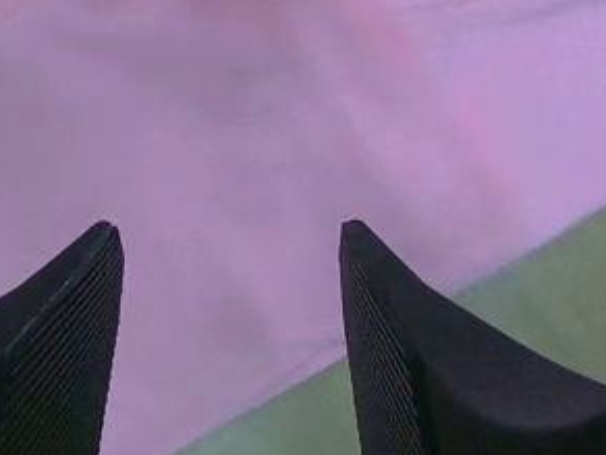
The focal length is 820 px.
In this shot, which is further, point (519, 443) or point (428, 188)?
point (428, 188)

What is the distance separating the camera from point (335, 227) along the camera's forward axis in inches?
9.51

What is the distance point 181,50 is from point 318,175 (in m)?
0.05

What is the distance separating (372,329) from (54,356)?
4.1cm

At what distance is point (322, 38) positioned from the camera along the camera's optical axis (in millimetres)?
227

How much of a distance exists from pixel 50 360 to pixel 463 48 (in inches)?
6.43

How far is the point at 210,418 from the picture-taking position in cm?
25.5

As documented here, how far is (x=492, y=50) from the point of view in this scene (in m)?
0.23

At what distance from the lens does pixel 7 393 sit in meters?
0.09

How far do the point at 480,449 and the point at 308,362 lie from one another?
196 millimetres

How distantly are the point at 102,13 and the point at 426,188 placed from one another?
10.5 centimetres

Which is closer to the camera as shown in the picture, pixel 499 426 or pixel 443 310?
pixel 499 426

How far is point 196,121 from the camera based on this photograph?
23.3cm

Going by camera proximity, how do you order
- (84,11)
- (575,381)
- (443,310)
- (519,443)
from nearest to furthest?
(519,443) → (575,381) → (443,310) → (84,11)

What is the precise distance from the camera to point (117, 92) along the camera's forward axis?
230 millimetres

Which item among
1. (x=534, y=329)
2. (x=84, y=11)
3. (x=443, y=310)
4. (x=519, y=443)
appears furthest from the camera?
(x=534, y=329)

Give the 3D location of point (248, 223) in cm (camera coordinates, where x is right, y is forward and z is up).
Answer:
(-1.6, 24.1, 0.2)

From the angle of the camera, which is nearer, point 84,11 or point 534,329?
point 84,11

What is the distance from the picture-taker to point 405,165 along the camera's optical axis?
9.34 inches

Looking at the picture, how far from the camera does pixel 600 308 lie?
254 millimetres

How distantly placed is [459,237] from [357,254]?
118 mm

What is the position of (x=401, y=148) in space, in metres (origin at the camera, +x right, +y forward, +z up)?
(0.028, 0.236, 0.023)

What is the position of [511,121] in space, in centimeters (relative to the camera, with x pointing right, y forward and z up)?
(5.9, 23.5, 3.1)
